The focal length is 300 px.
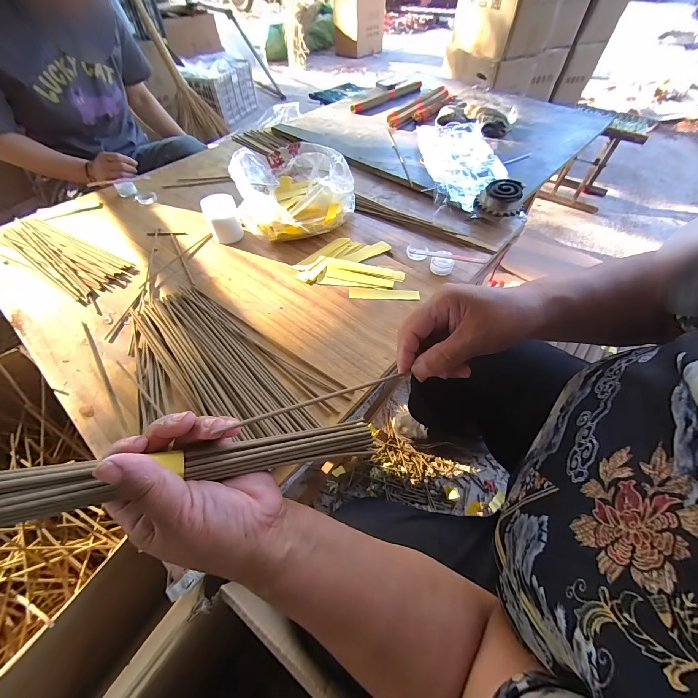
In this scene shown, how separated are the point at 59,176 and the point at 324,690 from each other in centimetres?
116.1

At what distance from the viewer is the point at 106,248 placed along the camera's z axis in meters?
0.547

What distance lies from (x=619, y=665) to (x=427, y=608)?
0.120 meters

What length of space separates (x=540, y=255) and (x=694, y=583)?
3.910 ft

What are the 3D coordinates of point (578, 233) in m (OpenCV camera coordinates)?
(0.958, -0.480, 1.247)

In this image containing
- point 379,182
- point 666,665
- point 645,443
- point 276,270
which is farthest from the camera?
point 379,182

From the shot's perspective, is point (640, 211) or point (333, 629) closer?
point (333, 629)

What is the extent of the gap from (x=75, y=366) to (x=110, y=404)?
0.090 m

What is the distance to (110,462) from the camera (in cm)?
15.3

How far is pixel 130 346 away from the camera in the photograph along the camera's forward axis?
415mm

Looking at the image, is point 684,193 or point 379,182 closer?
point 379,182

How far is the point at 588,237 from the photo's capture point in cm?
123.2

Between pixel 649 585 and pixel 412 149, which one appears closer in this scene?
pixel 649 585

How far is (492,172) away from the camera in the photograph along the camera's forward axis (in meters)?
0.635

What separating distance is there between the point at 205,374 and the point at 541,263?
1.153 m

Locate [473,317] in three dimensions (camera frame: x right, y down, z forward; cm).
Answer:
(9.1, -2.3, 21.9)

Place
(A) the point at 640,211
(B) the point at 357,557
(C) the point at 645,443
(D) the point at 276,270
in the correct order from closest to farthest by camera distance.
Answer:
1. (C) the point at 645,443
2. (B) the point at 357,557
3. (D) the point at 276,270
4. (A) the point at 640,211

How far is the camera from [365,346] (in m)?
0.417

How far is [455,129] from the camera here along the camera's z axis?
2.409 feet

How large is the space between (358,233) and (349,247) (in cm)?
5.4

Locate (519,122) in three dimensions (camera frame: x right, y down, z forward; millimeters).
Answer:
(467, -621, 818)

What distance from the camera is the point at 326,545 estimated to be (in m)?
0.208

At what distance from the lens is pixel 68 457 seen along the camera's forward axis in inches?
17.62
